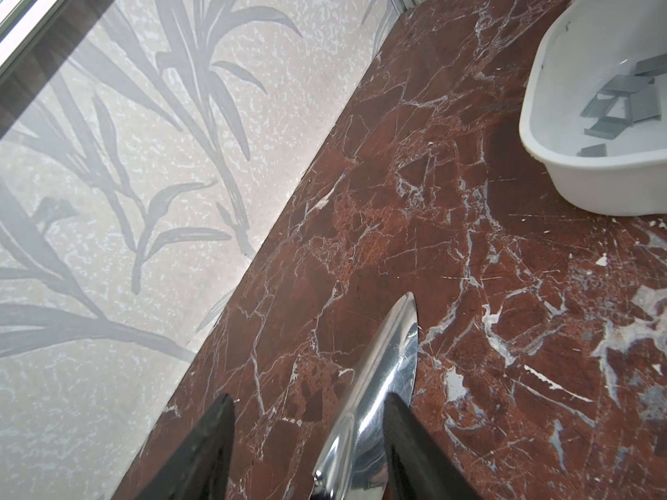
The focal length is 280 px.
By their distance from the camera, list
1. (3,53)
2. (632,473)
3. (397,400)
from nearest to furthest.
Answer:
(397,400) → (632,473) → (3,53)

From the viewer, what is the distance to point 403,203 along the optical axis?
0.327m

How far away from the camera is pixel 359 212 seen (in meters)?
0.368

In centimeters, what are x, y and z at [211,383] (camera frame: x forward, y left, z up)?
(38.9, 17.7, -17.9)

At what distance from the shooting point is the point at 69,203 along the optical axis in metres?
0.353

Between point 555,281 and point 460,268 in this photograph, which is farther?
point 460,268

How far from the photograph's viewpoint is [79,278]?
373 millimetres

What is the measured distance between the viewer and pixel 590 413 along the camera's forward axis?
0.541ft

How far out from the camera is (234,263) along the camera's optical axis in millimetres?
510

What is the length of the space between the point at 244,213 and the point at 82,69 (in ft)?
0.935

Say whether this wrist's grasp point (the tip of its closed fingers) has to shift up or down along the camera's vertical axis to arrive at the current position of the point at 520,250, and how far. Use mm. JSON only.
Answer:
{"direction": "up", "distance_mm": 50}

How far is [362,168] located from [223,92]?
26.7 centimetres

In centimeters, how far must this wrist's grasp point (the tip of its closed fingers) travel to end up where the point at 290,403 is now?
22.1

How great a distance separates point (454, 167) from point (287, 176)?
1.071ft

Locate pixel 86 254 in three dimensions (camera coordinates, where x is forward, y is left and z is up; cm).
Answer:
(37.3, 35.9, -0.6)

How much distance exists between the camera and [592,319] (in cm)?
18.4

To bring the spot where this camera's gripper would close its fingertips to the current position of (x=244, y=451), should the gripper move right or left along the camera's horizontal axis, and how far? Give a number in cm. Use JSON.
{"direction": "left", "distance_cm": 8.8}

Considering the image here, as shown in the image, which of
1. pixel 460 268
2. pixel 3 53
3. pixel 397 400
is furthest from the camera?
pixel 3 53

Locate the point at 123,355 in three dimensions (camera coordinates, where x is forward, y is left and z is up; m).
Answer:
(0.423, 0.340, -0.159)

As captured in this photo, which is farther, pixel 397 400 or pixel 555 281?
pixel 555 281

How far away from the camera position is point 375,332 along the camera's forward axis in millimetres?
269

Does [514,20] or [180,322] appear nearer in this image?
[514,20]

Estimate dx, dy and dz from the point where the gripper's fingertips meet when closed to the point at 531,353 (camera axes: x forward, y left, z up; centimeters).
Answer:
(9.9, -13.5, -1.1)

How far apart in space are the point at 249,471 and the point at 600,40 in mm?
461

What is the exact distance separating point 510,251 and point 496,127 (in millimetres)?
139

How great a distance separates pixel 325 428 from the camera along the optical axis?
25.3 cm

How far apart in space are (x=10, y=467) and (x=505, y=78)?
0.796 metres
